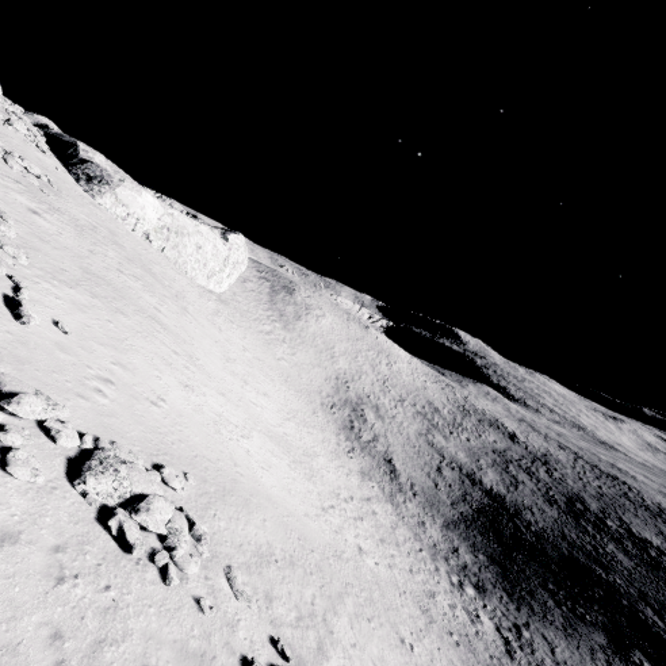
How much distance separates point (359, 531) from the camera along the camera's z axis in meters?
30.0

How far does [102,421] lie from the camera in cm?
1409

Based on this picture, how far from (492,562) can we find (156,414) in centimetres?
3595

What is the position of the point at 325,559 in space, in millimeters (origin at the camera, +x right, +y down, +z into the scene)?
(-303, 10741, 21082)

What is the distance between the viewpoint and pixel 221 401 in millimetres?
25925

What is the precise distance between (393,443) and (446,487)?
8.09 m

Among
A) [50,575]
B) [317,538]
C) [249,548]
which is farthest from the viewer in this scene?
[317,538]

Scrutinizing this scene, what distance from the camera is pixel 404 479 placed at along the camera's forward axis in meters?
48.8

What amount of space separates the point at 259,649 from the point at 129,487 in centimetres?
523

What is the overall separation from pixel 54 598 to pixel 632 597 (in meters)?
50.4

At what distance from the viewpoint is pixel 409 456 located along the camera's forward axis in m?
53.9

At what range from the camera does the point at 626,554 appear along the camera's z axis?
4920 cm

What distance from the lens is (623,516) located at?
61.0 meters

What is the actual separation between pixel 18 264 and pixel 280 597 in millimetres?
15646

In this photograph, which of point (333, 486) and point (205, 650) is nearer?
point (205, 650)

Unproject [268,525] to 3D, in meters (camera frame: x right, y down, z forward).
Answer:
(-2.66, 8.08, 18.71)

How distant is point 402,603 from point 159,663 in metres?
19.6

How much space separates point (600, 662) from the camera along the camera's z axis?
97.1ft

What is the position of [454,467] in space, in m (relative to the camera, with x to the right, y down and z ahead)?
(15.92, 17.52, 56.60)

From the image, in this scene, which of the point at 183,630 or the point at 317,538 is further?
the point at 317,538

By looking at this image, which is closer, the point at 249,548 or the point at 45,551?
the point at 45,551

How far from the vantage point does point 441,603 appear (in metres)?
28.6

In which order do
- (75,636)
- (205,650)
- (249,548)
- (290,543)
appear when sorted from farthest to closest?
(290,543), (249,548), (205,650), (75,636)
